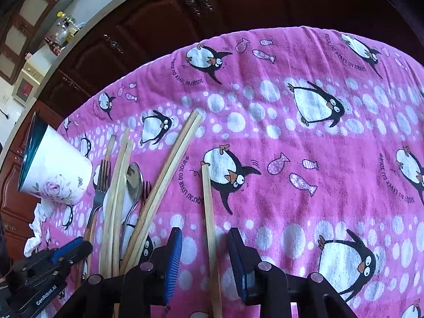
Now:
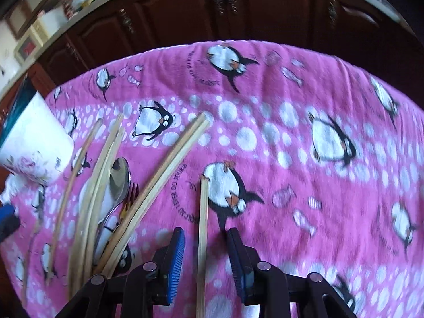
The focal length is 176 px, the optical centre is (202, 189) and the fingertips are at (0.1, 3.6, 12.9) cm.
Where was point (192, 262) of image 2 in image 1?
[203, 239]
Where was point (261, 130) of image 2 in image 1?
[248, 111]
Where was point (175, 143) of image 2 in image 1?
[176, 141]
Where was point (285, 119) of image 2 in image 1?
[267, 95]
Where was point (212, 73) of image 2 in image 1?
[194, 73]
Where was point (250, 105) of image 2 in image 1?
[234, 92]
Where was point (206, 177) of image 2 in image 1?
[205, 162]
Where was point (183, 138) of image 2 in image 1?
[181, 135]
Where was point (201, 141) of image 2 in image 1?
[198, 133]
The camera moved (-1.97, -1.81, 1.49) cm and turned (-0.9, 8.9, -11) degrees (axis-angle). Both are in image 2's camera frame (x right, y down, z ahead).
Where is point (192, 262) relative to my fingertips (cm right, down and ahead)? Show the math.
In image 1: (203, 239)
Lens distortion: too large to triangulate
Estimated depth ≈ 11.9 cm
Right of the camera ≈ -0.7 cm
Down from the camera ≈ 5.3 cm
Offset = (right, down, depth) - fingertips = (-0.7, 5.3, 11.9) - (0.1, 3.6, 12.9) = (-0.8, 1.7, -1.0) cm
If I closed now, would that point be between the fingertips? maybe
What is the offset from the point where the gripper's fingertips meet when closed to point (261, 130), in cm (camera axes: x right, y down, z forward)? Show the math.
In image 1: (248, 111)
Lens distortion: noticeable, but triangulation still works here
Without the rotation = (248, 111) rotated by (0.9, -8.9, 11) degrees = (234, 118)
Parallax in x = 234 - 261 = -27 px
Pixels from centre = 234 - 202 = 32 px
Depth = (focal length * move right - pixels from centre * move ahead) / parallax = (176 * (-1.97) - 32 * 1.49) / (-27) = (-346.72 - 47.68) / (-27) = -394.4 / (-27) = 14.6 cm
Right of the camera ≈ 5.4 cm
Down from the camera ≈ -5.3 cm
Offset = (right, down, depth) - fingertips = (5.4, -5.3, 14.6) - (0.1, 3.6, 12.9) = (5.3, -8.9, 1.7) cm
If I closed now, would that point be between the fingertips? no
